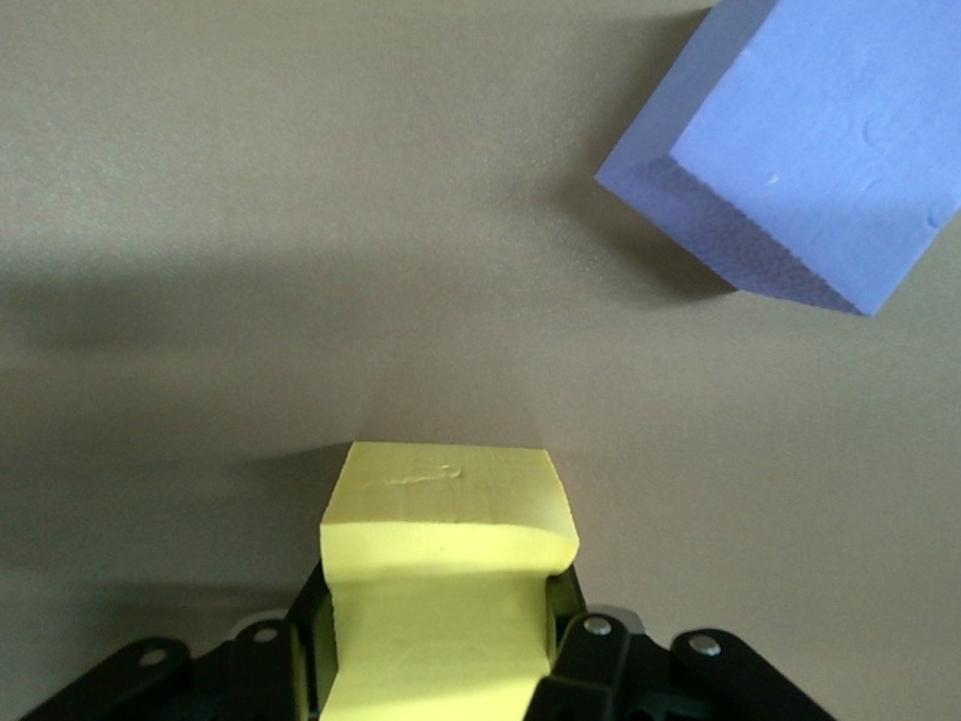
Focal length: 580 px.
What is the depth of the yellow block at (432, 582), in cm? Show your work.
Actual span: about 5.0 cm
Opposite edges: (328, 582), (544, 582)
Apparent span = 544 - 328 = 216 px
Depth = focal length * actual span / apparent span = 580 * 5.0 / 216 = 13.4 cm
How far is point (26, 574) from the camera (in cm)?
18.8
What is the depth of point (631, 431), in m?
0.192
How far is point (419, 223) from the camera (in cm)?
17.4
